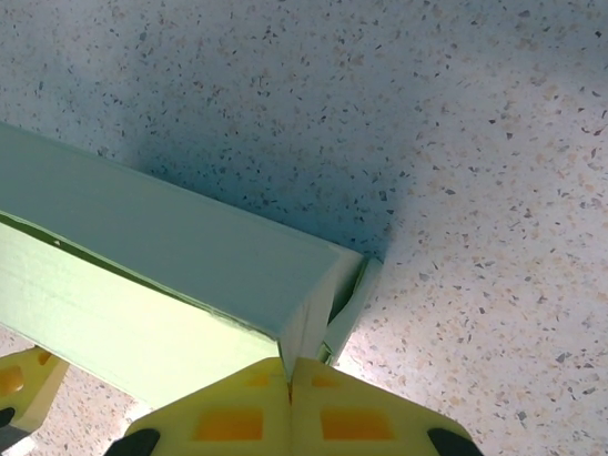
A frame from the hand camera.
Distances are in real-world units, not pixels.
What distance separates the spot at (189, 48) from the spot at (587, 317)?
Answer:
218 mm
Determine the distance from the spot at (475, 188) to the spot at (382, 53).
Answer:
69 mm
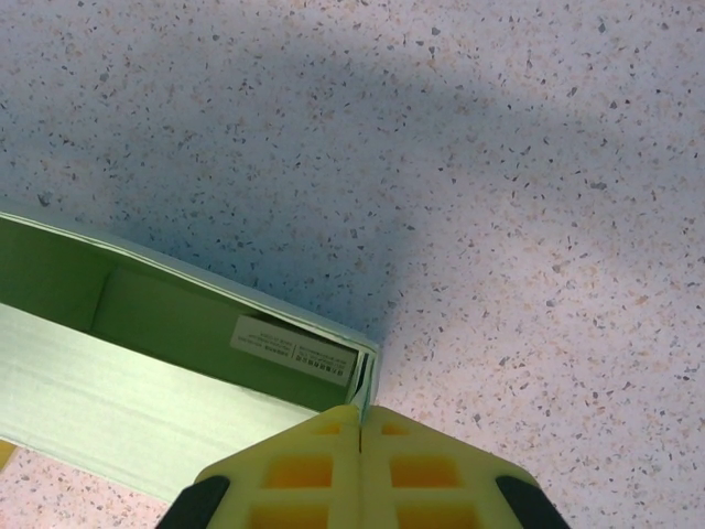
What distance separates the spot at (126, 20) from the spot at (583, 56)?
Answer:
230 mm
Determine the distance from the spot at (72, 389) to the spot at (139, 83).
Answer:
175 mm
